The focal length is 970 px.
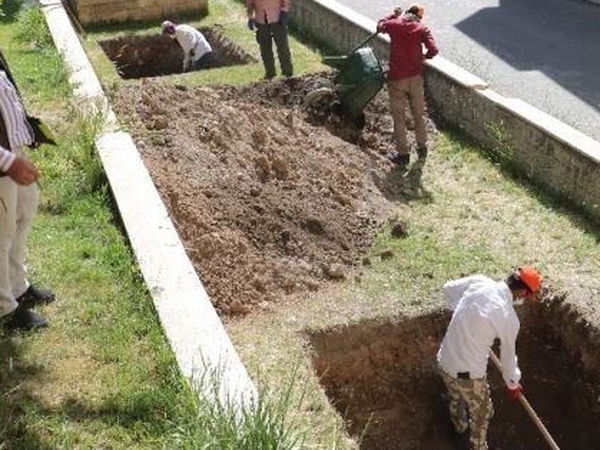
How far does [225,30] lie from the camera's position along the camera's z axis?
14960mm

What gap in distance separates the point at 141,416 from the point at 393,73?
5.62 m

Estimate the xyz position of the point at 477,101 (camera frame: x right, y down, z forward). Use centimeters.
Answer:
(179, -125, 966)

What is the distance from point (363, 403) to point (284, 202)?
7.17ft

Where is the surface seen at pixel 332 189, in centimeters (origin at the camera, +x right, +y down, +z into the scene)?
(30, -31, 866)

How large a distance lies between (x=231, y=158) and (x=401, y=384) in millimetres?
3119

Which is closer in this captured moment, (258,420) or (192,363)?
(258,420)

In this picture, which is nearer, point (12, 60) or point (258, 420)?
point (258, 420)

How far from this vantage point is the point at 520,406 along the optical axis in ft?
22.6

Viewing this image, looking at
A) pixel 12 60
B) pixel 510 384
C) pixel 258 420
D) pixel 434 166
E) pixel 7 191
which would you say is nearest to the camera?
pixel 258 420

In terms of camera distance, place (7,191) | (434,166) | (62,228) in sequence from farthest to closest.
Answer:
(434,166)
(62,228)
(7,191)

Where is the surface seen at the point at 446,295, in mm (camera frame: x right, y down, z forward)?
(968, 469, 6400)

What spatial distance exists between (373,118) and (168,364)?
6149mm

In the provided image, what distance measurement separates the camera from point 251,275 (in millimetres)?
7210

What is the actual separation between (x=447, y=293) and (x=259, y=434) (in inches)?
92.8

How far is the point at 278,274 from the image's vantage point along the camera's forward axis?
290 inches

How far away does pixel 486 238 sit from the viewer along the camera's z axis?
7.76 meters

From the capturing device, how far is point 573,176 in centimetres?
810

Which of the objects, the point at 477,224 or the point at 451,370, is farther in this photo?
the point at 477,224

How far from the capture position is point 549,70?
12413 millimetres

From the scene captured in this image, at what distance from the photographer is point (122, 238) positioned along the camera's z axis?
685 cm

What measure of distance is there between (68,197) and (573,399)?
4.09m

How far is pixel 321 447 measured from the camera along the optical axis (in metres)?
4.47
